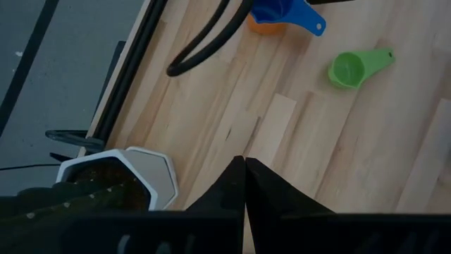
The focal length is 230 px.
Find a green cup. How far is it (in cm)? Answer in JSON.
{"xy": [356, 64], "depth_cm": 38.8}
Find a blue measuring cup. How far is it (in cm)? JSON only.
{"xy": [271, 11], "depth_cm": 35.5}
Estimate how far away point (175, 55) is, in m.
0.419
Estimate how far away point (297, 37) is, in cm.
41.3
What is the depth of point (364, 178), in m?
0.402
